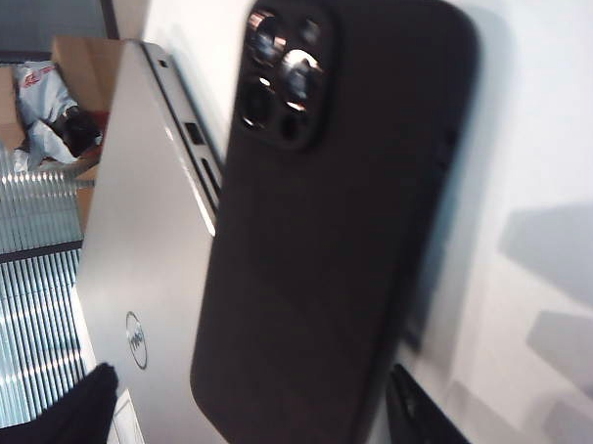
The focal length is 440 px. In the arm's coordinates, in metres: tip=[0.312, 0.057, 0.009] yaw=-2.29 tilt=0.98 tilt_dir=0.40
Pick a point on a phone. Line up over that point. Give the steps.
Phone: at (354, 81)
Spot straight below the gripper: (387, 332)
Error right in the image ≈ -0.014 m
Error up in the image ≈ 0.066 m
Image right, in the arm's axes = (cos(yaw), sin(yaw)) = (cos(-2.29), sin(-2.29)) = (-0.659, -0.752)
Image up, in the arm's axes = (-sin(yaw), cos(yaw)) = (0.752, -0.659)
Move = error right × image right + error up × image up = -0.014 × (-0.659, -0.752) + 0.066 × (0.752, -0.659) = (0.059, -0.033) m
Goal = tip + move = (0.312, 0.057) + (0.059, -0.033) = (0.371, 0.024) m
Length of the move = √(0.059² + (-0.033)²) = 0.068 m
Lined up before the move (within 0.02 m)? 0.068 ≥ 0.02, so no
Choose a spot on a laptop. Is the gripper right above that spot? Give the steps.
Laptop: at (150, 229)
Spot straight below the gripper: (387, 332)
Error right in the image ≈ -0.168 m
Error up in the image ≈ -0.004 m
Image right, in the arm's axes = (cos(yaw), sin(yaw)) = (cos(-2.29), sin(-2.29)) = (-0.659, -0.752)
Image up, in the arm's axes = (-sin(yaw), cos(yaw)) = (0.752, -0.659)
Move = error right × image right + error up × image up = -0.168 × (-0.659, -0.752) + (-0.004) × (0.752, -0.659) = (0.108, 0.129) m
Goal = tip + move = (0.312, 0.057) + (0.108, 0.129) = (0.420, 0.186) m
Length of the move = √(0.108² + 0.129²) = 0.168 m
Lined up (within 0.02 m)? 0.168 ≥ 0.02, so no
